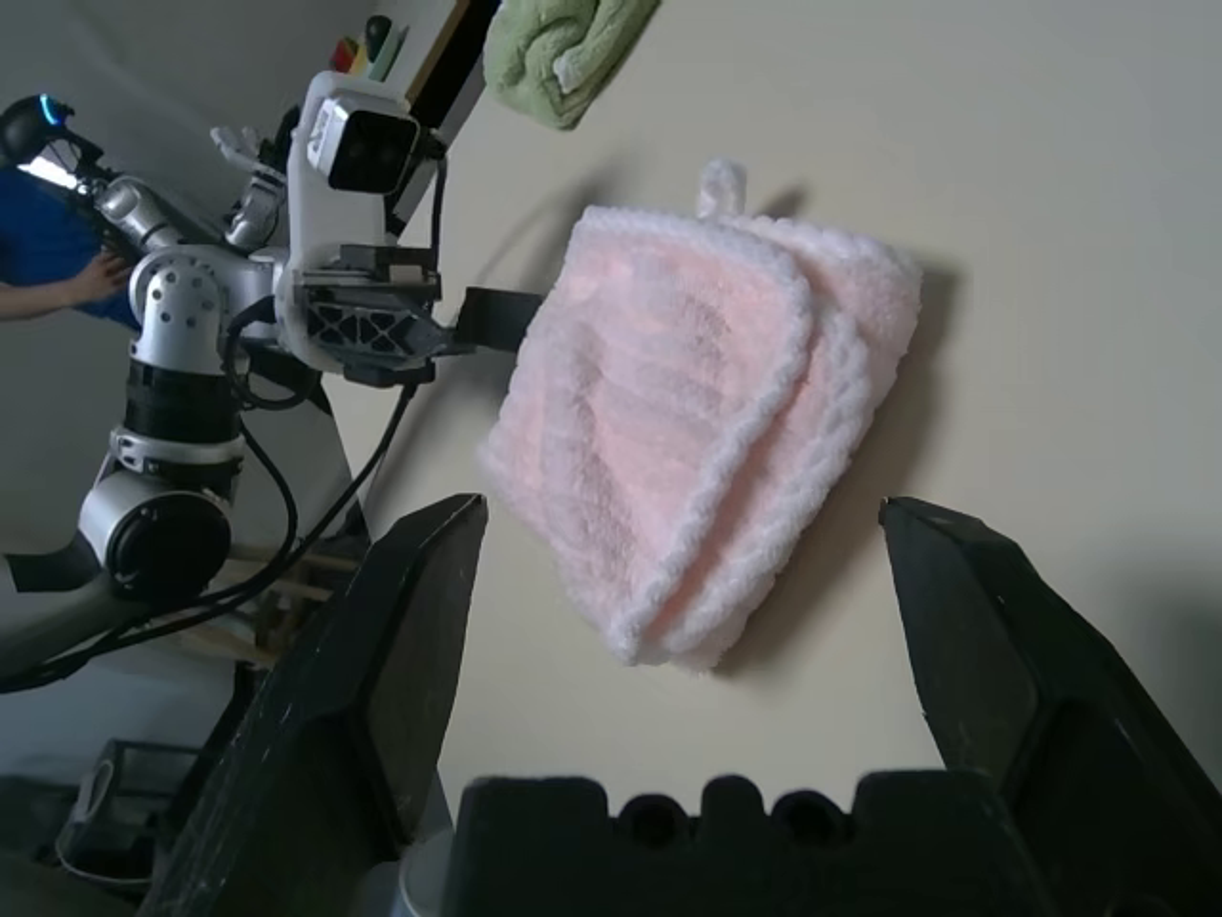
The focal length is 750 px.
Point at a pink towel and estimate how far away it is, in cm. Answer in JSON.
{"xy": [707, 362], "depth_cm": 19.5}
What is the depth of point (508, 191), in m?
0.510
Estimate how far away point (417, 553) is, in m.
0.098
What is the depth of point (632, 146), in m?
0.385
